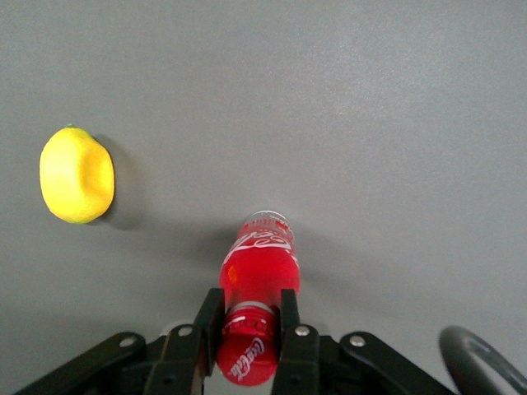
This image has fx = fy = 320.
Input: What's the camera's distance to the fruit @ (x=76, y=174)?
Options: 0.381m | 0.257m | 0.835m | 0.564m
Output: 0.257m
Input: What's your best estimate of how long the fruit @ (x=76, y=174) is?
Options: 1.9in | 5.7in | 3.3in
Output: 3.3in
